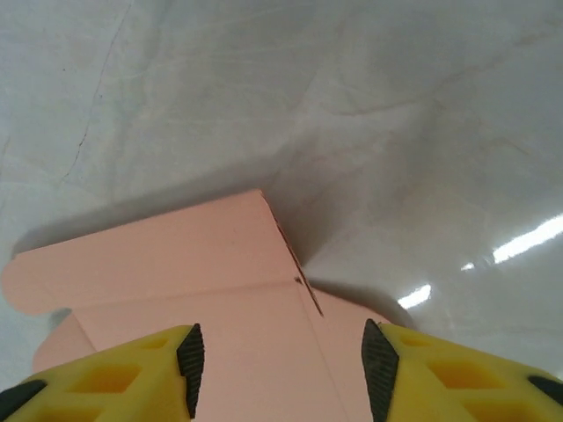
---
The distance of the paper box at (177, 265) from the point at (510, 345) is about 0.132 m.
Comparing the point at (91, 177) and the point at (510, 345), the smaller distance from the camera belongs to the point at (510, 345).
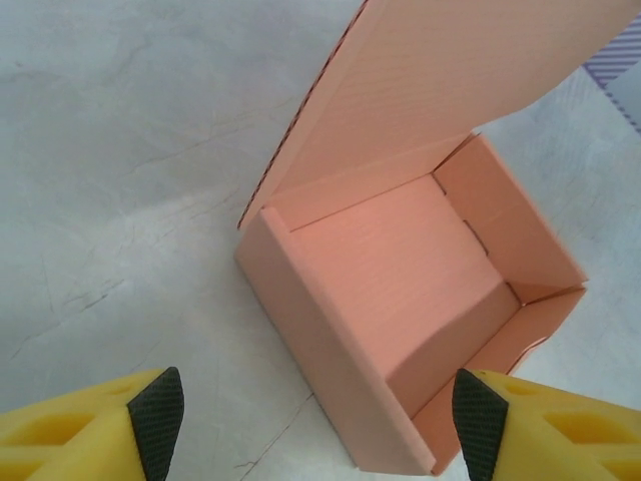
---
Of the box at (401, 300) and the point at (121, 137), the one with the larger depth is the box at (401, 300).
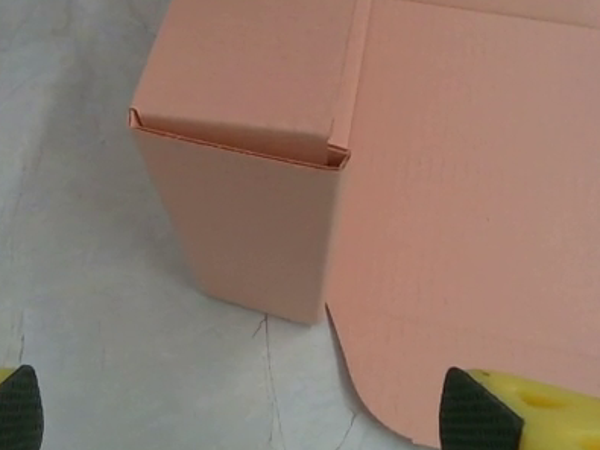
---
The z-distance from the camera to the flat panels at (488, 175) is 0.224 m.
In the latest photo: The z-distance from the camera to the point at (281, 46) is 0.111 m.
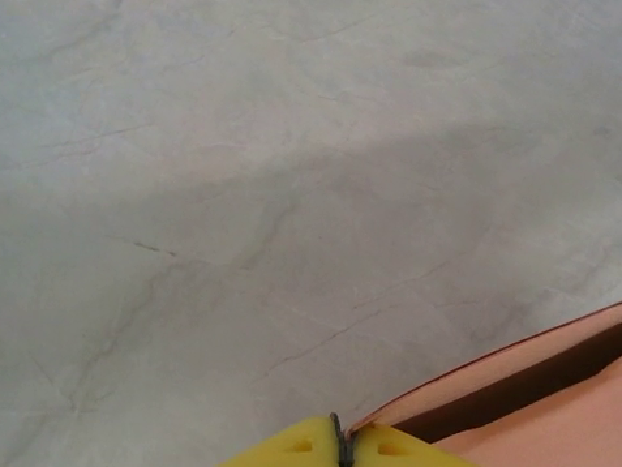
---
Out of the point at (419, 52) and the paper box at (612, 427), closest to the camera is the paper box at (612, 427).
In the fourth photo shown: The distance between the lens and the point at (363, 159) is 0.263 m.
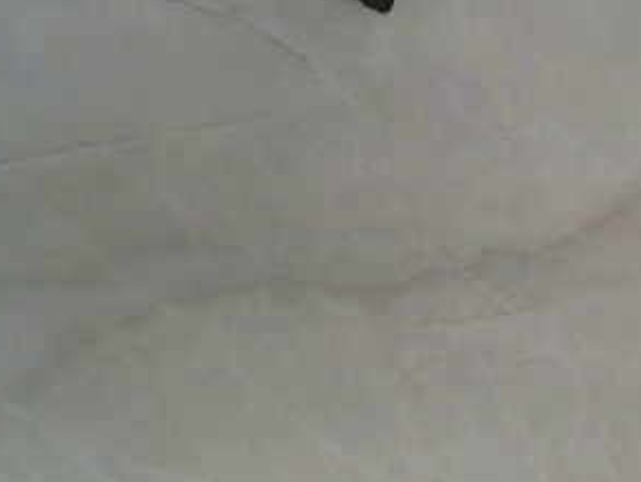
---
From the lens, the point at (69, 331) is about 0.211 m away.
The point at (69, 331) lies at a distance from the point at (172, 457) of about 0.038 m.
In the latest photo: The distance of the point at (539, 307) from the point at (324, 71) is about 0.090 m.
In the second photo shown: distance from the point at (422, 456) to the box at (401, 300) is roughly 0.085 m
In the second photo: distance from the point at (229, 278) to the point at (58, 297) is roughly 0.060 m
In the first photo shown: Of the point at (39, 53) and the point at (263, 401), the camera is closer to the point at (39, 53).
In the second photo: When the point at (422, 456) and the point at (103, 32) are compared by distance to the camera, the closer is the point at (422, 456).
